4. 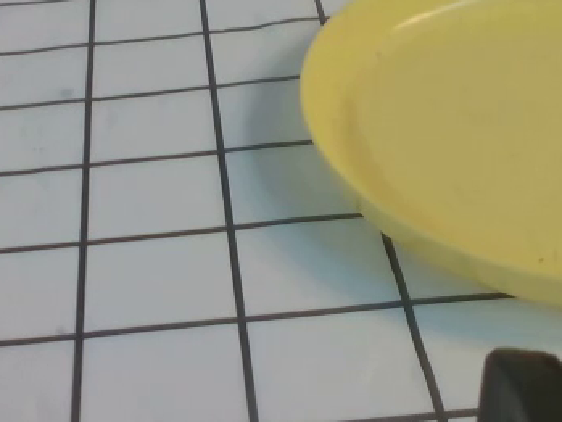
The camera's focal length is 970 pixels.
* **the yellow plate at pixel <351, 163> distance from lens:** 13.1in.
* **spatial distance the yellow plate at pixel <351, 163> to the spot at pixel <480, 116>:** 2.0in.
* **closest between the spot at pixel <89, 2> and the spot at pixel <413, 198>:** The spot at pixel <413, 198>.
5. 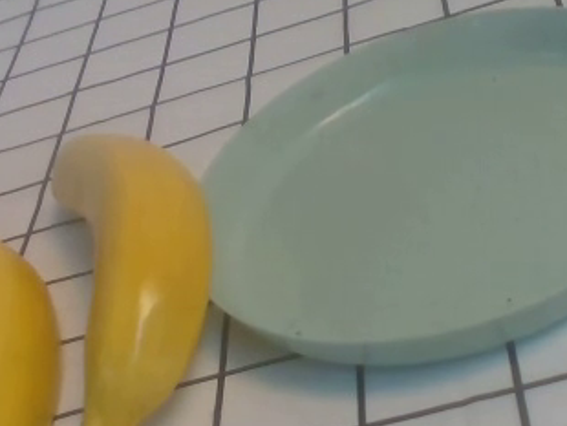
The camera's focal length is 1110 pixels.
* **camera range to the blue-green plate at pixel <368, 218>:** 16.7in.
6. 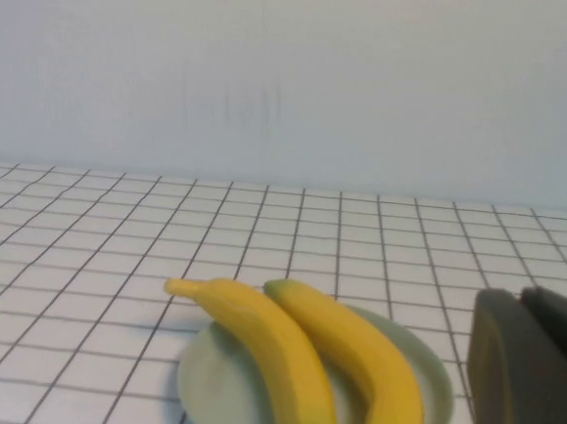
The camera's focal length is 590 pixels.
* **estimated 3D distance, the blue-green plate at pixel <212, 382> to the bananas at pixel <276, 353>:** 2.5in.
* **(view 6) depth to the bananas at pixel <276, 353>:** 16.2in.
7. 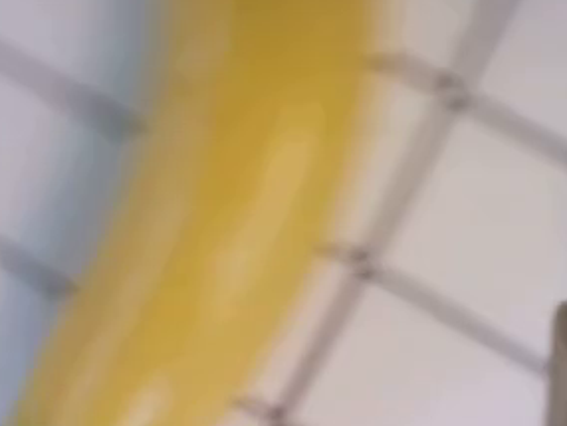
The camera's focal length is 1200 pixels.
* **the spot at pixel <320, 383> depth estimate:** 9.8in.
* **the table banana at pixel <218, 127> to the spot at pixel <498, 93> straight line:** 2.3in.
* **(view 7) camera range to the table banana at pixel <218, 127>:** 8.2in.
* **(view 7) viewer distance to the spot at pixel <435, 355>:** 9.5in.
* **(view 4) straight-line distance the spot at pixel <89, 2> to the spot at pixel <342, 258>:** 7.6in.
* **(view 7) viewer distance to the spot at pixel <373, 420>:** 9.8in.
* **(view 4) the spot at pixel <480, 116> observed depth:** 13.8in.
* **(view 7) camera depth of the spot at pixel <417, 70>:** 9.2in.
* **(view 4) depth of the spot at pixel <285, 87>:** 14.8in.
